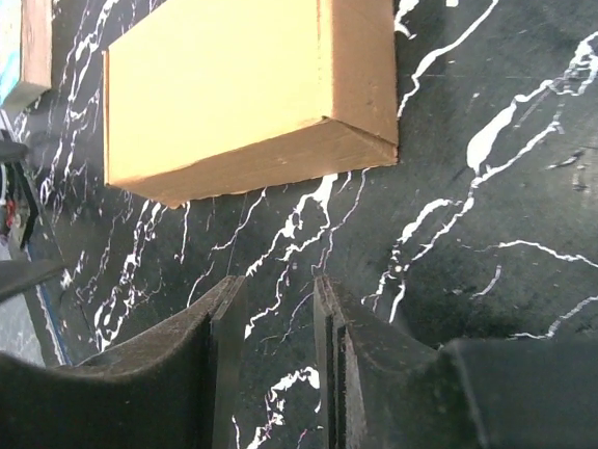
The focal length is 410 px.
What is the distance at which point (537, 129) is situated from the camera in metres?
0.15

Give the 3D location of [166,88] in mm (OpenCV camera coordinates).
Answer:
(-70, -72, 219)

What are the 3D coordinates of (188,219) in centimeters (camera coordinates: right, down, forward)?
(-7.8, -0.3, 28.9)

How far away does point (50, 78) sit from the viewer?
1.575ft

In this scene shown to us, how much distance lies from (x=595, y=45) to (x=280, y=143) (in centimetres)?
11.6

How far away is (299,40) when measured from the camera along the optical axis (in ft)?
0.52

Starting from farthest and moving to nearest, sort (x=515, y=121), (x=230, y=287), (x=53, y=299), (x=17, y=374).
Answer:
1. (x=53, y=299)
2. (x=515, y=121)
3. (x=230, y=287)
4. (x=17, y=374)

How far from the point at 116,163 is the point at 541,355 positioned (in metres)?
0.24

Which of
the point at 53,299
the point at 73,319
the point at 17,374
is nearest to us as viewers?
the point at 17,374

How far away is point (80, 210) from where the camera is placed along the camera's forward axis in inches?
16.27

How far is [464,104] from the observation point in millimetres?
167

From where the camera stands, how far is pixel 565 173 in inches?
5.61

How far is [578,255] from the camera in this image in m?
0.14

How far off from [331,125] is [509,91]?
0.229ft

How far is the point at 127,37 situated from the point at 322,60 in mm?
158

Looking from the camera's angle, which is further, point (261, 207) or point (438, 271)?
point (261, 207)

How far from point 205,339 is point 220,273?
0.546ft

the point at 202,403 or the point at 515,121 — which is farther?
the point at 515,121

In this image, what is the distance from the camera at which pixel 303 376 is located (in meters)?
0.22

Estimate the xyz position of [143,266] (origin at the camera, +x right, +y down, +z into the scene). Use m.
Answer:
(-0.125, 0.034, 0.328)

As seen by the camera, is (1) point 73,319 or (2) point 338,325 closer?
(2) point 338,325

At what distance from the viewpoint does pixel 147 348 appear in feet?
0.26

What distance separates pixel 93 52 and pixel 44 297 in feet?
0.93
